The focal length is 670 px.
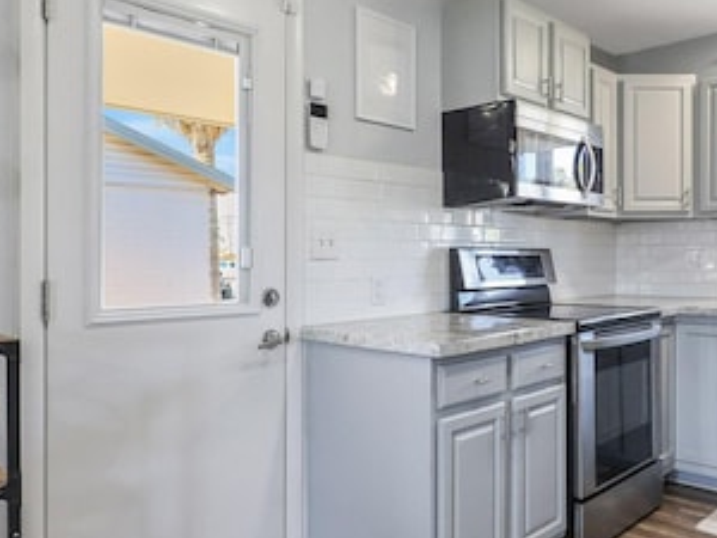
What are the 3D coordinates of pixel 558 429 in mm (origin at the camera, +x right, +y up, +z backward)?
(768, -610, -2504)

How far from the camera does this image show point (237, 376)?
7.59ft

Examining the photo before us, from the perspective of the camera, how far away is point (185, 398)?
7.15 ft

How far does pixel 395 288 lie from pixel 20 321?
142cm

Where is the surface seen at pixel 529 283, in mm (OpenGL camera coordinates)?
(879, -73, -3349)

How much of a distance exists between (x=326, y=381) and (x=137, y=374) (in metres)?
0.65

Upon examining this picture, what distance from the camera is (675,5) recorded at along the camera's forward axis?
335 cm

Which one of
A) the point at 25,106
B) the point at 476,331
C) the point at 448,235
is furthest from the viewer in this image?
the point at 448,235

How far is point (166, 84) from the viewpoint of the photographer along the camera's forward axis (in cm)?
216

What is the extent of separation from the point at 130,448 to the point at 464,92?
6.46 ft

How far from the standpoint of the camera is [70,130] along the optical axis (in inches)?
76.4

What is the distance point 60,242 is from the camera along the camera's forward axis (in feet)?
6.32

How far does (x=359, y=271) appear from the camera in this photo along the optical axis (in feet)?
8.78

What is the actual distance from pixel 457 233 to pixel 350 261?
69 cm

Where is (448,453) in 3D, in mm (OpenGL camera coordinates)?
(285, -570, -2066)

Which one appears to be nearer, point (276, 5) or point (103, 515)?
point (103, 515)

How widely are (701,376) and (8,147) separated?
3.14m

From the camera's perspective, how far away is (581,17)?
358cm

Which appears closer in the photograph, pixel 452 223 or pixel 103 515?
pixel 103 515

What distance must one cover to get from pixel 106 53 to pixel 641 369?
99.3 inches

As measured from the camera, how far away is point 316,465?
2.47m

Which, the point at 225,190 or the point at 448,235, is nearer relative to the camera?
the point at 225,190

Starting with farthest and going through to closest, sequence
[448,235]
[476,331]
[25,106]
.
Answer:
[448,235], [476,331], [25,106]
